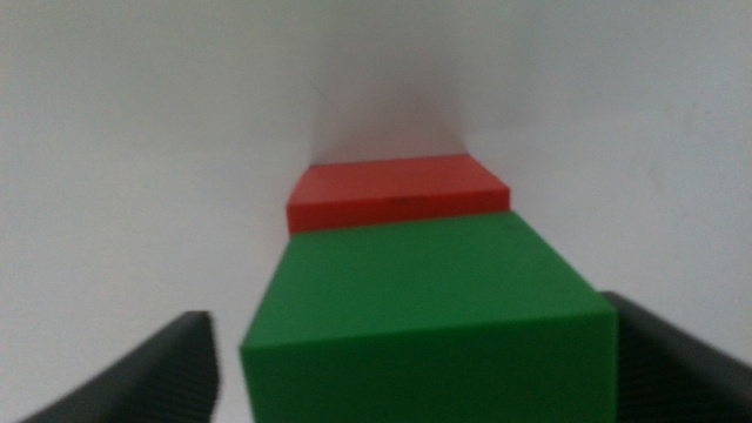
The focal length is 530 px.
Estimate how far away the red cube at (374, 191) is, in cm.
13.6
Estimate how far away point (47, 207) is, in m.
0.17
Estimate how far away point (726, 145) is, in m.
0.16
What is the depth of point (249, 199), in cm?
16.5
